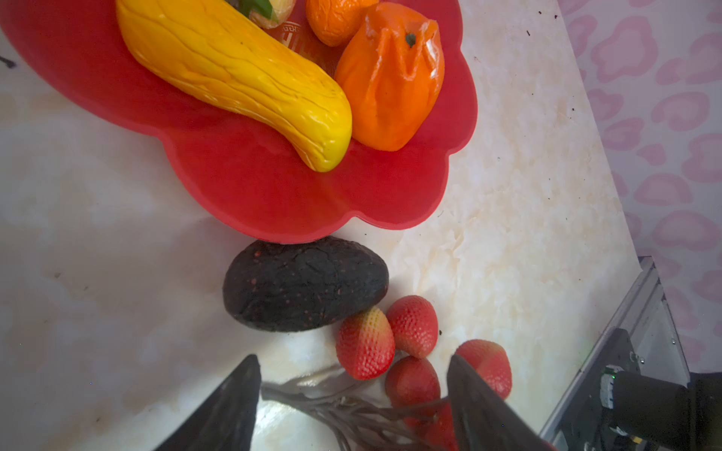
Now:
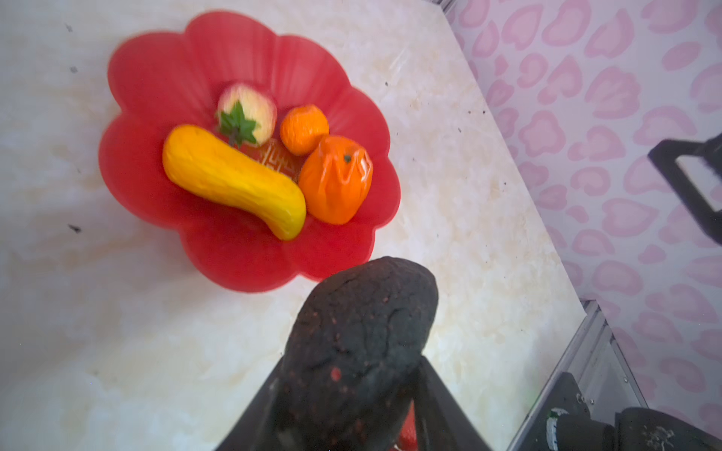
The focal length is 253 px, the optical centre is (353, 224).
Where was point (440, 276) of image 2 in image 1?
[498, 207]
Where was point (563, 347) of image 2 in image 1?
[617, 302]
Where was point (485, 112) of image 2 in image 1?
[557, 16]
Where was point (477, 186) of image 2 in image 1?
[544, 107]
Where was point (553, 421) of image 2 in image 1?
[609, 377]
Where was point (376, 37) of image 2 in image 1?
out of view
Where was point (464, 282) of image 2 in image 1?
[525, 218]
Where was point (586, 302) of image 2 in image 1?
[640, 258]
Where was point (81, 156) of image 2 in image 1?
out of view
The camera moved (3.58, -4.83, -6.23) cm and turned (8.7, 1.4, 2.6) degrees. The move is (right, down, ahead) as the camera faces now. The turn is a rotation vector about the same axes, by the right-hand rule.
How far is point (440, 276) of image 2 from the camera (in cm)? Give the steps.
Same point in image 1: (498, 207)
Lens distortion: small
Without the rotation = (498, 207) rotated by (-8.7, -1.4, -2.6) degrees = (490, 239)
Shift in x = 490 − 440 = 50 px
Pixels from centre = 490 − 353 = 137 px
Depth = (focal length × move right − pixels from centre × move ahead) ÷ shift = (253 × 3.58 − 137 × (-6.23)) ÷ 50 = (905.74 − (-853.51)) ÷ 50 = 1759.25 ÷ 50 = 35.2 cm
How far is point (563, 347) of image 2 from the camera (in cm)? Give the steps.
Same point in image 1: (617, 302)
Lens distortion: small, but non-square pixels can throw off triangulation
Depth ≈ 43.7 cm
